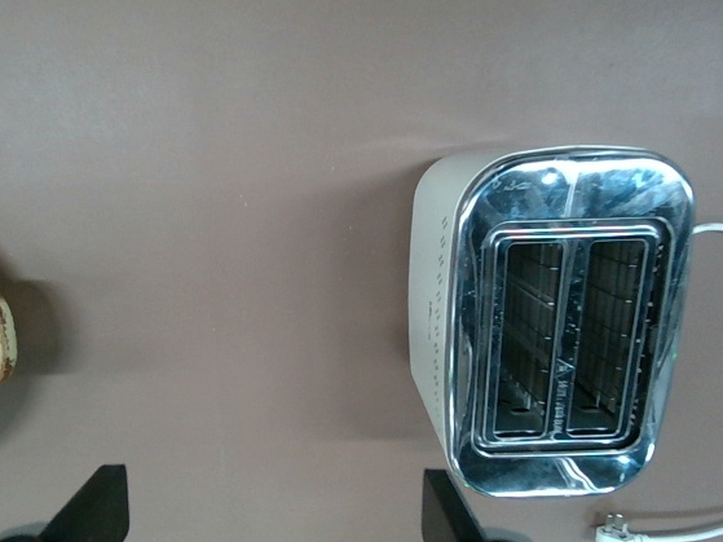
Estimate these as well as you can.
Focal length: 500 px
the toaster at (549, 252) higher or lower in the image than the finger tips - Higher
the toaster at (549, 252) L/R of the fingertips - Right
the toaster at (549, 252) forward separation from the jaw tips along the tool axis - 0.181 m
